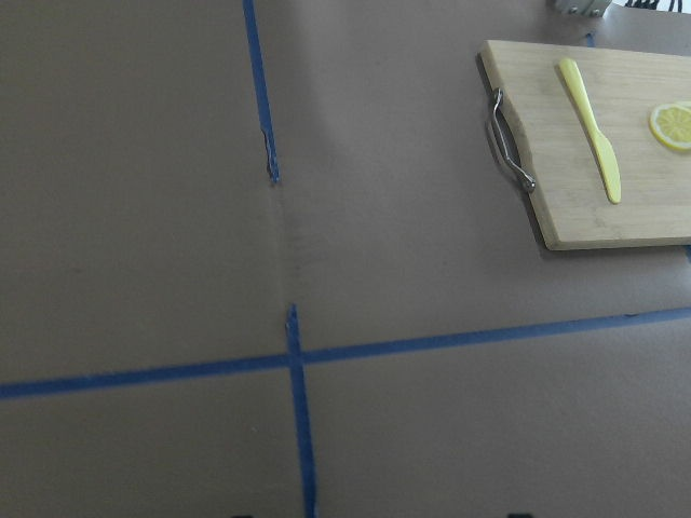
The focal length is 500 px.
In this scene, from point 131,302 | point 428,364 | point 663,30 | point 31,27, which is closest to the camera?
point 131,302

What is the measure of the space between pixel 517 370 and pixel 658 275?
18.5cm

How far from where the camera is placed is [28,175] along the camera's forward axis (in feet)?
1.19

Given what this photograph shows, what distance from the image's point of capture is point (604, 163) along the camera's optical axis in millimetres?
482

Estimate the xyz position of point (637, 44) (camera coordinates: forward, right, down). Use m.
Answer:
(0.606, 0.353, -0.264)

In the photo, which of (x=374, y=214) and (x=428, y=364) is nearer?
(x=428, y=364)

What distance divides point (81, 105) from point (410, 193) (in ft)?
0.91

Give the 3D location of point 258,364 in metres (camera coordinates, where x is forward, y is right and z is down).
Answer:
(0.348, -0.061, 0.071)

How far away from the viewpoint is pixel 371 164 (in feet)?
1.44

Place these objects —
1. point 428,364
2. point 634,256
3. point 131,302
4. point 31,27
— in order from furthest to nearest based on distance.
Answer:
point 634,256
point 31,27
point 428,364
point 131,302

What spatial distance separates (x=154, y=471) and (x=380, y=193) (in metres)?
0.27

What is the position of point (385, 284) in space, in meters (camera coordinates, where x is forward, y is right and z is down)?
(0.396, 0.032, 0.018)

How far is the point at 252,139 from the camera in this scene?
0.42 m

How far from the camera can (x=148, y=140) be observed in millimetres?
398

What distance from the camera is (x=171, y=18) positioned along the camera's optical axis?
0.45 m

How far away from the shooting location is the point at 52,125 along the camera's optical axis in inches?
15.12

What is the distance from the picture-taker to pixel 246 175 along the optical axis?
0.41 meters

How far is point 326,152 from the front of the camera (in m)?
0.43

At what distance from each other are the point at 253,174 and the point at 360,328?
15.2 centimetres

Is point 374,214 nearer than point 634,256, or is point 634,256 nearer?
point 374,214

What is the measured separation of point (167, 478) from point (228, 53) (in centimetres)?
35.2

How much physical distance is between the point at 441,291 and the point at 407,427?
0.11 m

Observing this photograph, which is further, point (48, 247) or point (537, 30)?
point (537, 30)
